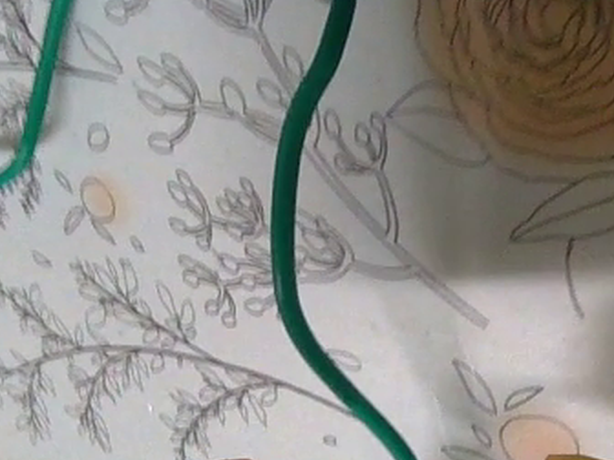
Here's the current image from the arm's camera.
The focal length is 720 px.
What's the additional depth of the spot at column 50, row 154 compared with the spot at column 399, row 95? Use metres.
Something like 0.049 m.
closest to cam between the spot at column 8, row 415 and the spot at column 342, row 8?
Closer: the spot at column 342, row 8
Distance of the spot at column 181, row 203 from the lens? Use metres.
Looks like 0.132 m.
